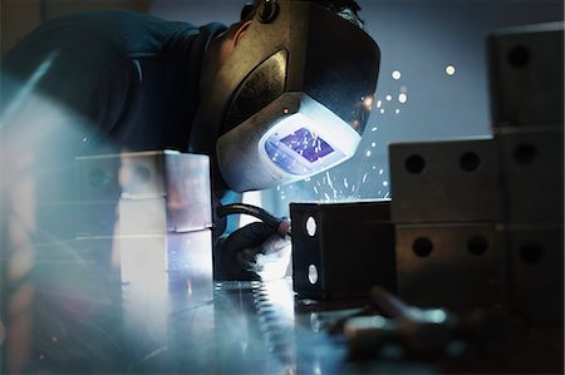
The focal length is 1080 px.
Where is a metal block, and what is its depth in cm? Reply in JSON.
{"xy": [151, 186], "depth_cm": 116.1}
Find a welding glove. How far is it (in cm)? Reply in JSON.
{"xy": [252, 253], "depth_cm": 158.8}
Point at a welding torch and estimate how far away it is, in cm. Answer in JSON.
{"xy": [256, 213], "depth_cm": 158.2}
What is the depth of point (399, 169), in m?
1.131
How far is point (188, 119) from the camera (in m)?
1.685
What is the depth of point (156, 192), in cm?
116.2
